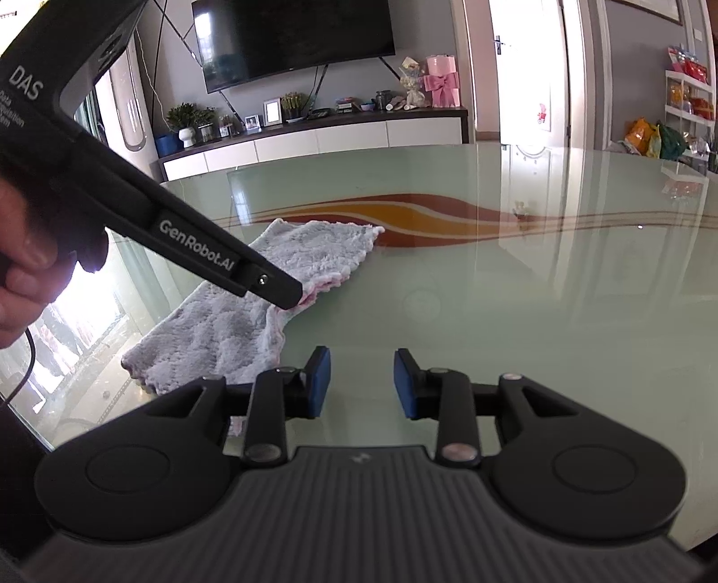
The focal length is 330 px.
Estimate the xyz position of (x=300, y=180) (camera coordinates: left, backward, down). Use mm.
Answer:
(101, -494, -152)

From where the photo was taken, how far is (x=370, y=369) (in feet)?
0.573

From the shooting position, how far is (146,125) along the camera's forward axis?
1834mm

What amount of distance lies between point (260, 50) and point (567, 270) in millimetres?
2074

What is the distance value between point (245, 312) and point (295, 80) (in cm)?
203.3

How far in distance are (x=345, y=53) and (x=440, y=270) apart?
1.808 meters

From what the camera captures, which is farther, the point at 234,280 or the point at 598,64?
the point at 598,64

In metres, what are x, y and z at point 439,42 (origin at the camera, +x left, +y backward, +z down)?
(-0.406, -1.471, -1.312)

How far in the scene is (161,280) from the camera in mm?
293

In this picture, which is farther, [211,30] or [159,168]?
[159,168]

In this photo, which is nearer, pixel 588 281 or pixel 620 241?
pixel 588 281

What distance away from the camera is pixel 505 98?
2271mm

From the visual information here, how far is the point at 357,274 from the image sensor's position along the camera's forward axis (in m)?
0.253

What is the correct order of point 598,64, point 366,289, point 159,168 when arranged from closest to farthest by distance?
point 366,289 < point 598,64 < point 159,168

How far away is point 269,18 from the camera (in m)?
1.442

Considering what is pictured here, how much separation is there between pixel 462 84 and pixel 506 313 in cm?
181.8

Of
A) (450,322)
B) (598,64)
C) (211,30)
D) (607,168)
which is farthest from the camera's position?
(211,30)

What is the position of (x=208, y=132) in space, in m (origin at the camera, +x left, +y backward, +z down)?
(1.075, -1.944, -1.010)

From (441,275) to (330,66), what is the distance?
1.927 meters

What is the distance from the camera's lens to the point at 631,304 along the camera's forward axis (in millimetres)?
176

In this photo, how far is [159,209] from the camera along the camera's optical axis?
0.093 meters

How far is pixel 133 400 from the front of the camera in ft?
0.510

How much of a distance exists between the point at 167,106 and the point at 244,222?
236.4 centimetres
